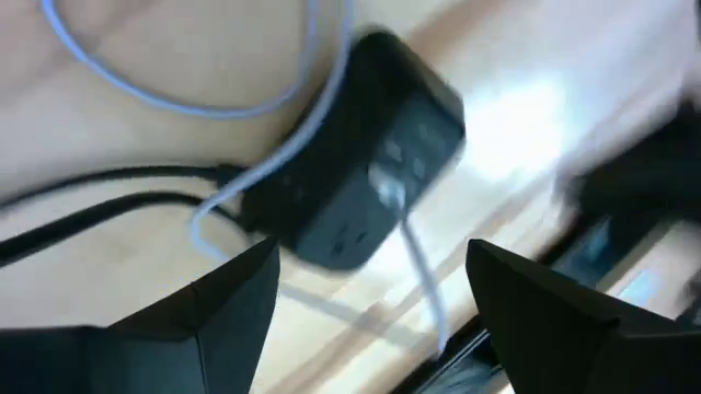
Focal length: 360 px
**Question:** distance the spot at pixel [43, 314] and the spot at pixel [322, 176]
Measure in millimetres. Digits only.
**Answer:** 172

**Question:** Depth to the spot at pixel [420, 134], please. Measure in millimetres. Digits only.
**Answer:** 180

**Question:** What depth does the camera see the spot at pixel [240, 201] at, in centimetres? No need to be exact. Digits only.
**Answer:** 21

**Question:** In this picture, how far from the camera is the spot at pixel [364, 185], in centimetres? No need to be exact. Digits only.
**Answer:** 18

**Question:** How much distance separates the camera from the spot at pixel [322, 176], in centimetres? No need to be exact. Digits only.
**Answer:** 18

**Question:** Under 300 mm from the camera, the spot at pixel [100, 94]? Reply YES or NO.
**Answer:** YES

